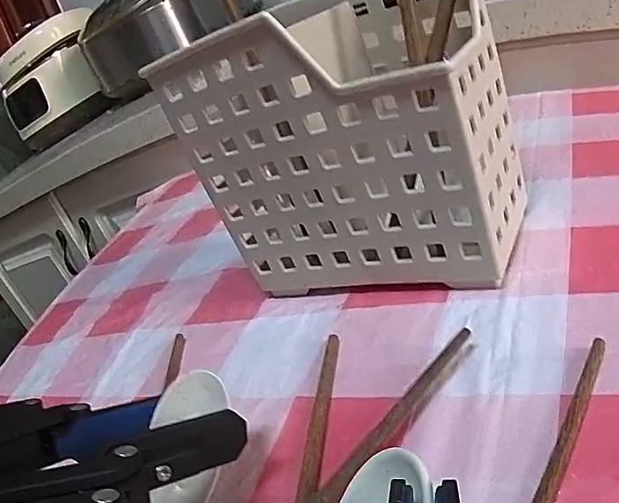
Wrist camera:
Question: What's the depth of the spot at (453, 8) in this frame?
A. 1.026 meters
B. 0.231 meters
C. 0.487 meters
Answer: B

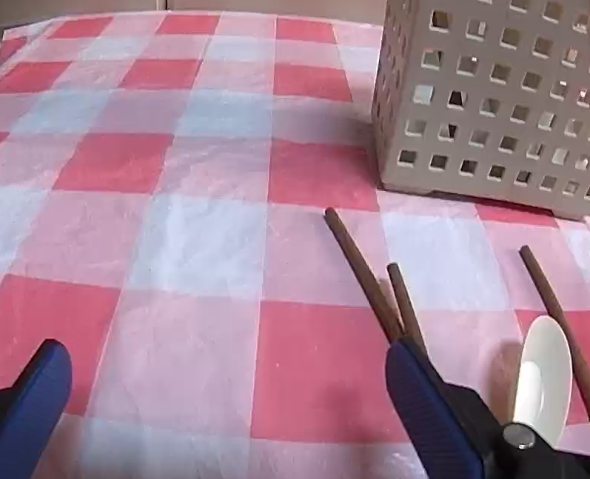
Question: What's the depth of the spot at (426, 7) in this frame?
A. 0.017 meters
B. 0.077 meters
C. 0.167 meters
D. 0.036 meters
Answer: C

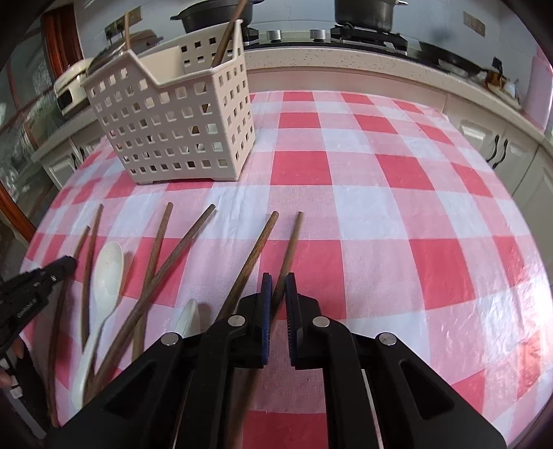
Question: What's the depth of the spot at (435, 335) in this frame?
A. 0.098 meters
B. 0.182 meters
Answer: A

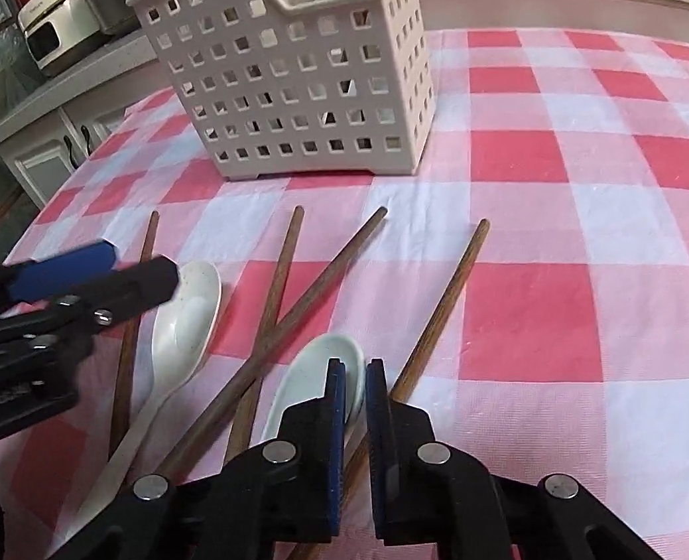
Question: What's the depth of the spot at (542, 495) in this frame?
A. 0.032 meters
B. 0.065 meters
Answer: B

